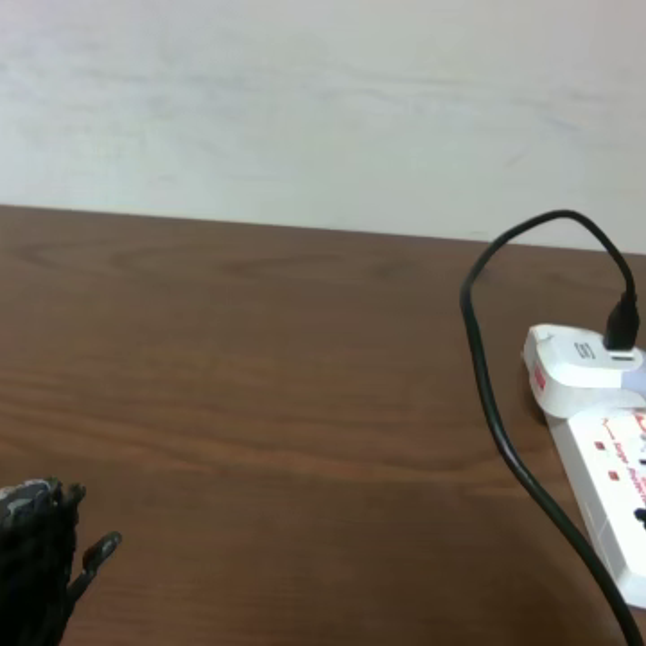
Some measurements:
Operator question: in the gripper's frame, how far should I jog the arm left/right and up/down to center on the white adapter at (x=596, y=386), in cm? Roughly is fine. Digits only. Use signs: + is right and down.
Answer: [+14, +10]
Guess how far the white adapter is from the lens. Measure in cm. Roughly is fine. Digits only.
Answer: 33
